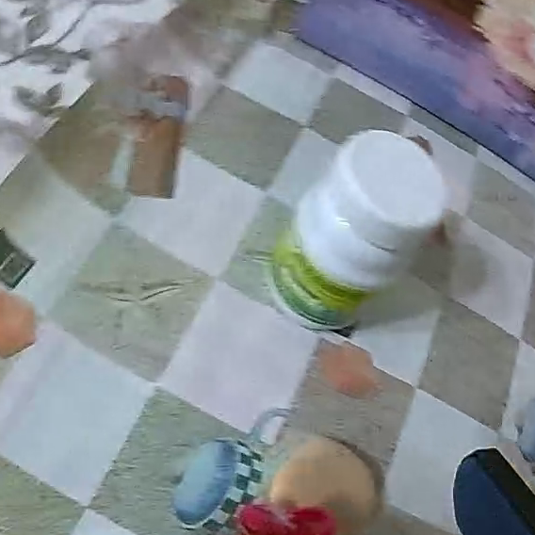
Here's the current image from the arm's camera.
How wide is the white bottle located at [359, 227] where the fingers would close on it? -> 6 cm
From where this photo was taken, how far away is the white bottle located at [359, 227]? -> 23 cm
